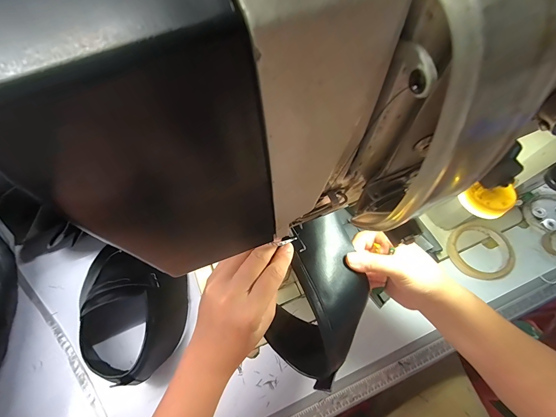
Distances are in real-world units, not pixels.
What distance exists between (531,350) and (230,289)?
1.035 feet

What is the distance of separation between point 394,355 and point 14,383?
0.544m

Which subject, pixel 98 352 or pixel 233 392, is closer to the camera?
pixel 233 392

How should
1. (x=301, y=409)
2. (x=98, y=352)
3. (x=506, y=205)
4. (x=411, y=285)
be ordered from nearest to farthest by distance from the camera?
1. (x=506, y=205)
2. (x=411, y=285)
3. (x=301, y=409)
4. (x=98, y=352)

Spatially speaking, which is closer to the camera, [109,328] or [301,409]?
[301,409]

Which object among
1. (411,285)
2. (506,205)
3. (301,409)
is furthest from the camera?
(301,409)

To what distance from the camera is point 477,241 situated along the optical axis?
478 mm

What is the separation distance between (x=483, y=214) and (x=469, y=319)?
0.147 m

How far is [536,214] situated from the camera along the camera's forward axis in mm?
476

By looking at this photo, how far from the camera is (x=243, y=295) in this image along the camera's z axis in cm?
23.9

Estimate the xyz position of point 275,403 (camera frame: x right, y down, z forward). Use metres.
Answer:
(-0.004, 0.261, 0.382)

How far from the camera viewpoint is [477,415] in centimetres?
45.4

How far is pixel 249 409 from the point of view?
38.1cm

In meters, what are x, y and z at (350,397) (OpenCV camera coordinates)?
(0.100, 0.258, 0.391)

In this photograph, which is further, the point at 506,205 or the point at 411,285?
the point at 411,285

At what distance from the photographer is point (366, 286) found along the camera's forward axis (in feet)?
0.962

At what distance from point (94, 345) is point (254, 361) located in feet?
0.819

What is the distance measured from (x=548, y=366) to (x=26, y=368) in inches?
26.16

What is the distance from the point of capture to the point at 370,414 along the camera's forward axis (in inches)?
19.85

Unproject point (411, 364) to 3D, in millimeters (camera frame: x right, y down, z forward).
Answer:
(188, 220, 402)

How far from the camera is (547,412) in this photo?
0.990 ft

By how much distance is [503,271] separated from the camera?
431mm

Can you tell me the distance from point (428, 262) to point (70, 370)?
511 mm
